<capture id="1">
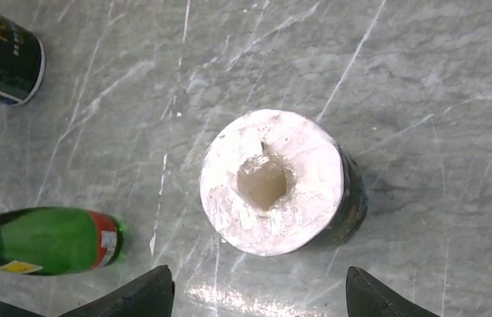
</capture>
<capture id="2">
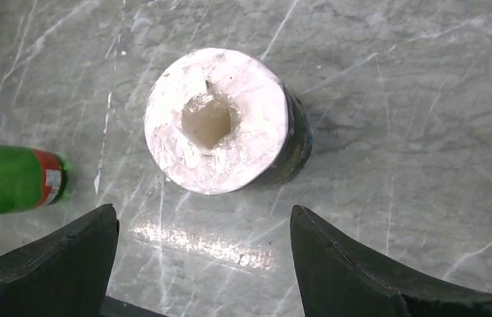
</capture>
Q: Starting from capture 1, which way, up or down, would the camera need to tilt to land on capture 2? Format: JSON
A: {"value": "down"}
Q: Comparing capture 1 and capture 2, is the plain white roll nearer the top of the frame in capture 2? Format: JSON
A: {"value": "yes"}
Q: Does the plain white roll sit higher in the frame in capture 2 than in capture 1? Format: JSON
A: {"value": "yes"}
